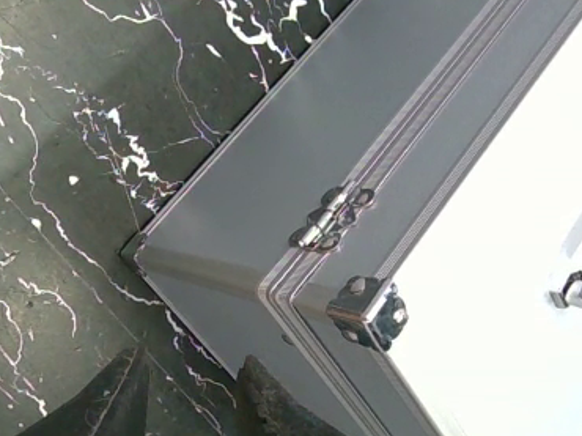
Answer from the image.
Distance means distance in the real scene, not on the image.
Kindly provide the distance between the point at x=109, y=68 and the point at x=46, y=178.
About 6.1 centimeters apart.
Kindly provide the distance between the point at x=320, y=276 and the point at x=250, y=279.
About 3.1 centimeters apart.
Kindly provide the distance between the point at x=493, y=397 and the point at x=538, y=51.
About 12.7 centimeters apart.
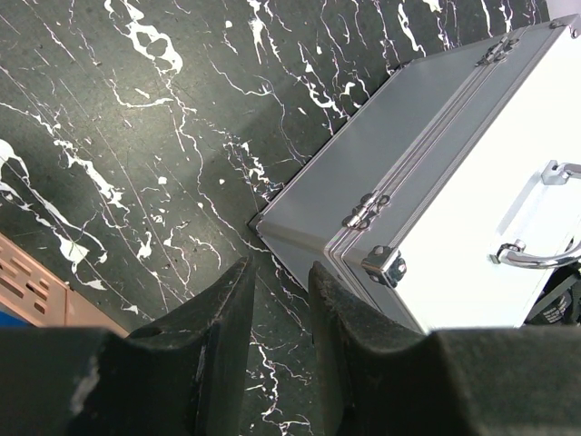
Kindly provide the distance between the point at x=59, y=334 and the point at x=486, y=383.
About 3.9 centimeters apart.
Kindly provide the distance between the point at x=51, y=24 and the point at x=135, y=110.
About 6.9 centimeters apart.
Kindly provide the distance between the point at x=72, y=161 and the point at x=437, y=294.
About 25.3 centimeters apart.
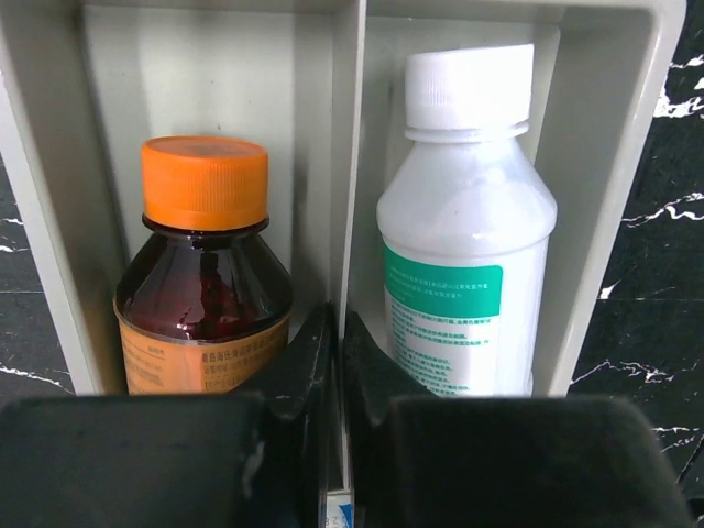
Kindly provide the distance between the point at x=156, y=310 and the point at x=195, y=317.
About 0.9 centimeters apart.
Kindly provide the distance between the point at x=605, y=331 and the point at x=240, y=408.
About 19.1 centimeters apart.
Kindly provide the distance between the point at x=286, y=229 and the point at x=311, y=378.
About 5.9 centimeters apart.
